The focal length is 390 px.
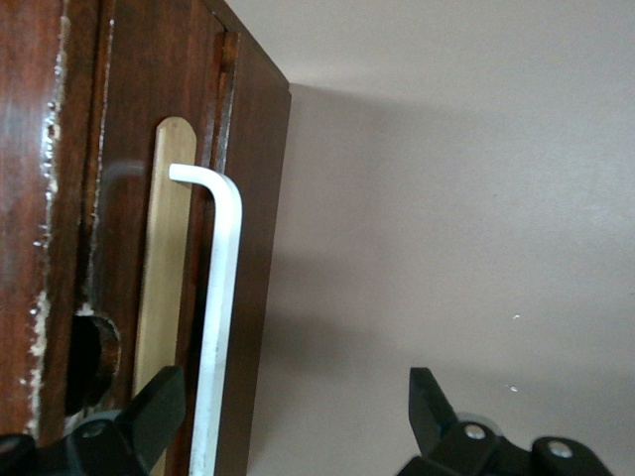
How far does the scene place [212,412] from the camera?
176mm

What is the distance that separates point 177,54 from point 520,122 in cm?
23.7

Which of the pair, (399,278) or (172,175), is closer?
(172,175)

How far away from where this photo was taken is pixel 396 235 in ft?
0.992

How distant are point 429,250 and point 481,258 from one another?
0.039 metres

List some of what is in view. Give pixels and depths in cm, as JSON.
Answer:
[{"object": "drawer", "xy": [139, 198], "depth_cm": 15.8}, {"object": "white handle", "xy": [219, 306], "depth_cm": 17.2}]

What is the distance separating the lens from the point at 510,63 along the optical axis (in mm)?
279

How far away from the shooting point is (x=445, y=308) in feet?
0.970

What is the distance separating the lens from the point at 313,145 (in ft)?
1.032

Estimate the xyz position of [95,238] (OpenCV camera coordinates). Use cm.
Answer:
(-8.1, -0.1, 13.8)

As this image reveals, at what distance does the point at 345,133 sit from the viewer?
0.308 meters

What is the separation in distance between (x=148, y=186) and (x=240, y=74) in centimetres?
9.5

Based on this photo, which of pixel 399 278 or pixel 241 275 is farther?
pixel 399 278

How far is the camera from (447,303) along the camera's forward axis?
295mm

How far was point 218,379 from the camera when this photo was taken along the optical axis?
176 mm

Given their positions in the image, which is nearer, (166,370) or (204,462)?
(166,370)

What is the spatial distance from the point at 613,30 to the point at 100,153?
1.080 ft

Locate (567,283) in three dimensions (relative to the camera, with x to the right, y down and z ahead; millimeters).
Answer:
(178, 29, 276)
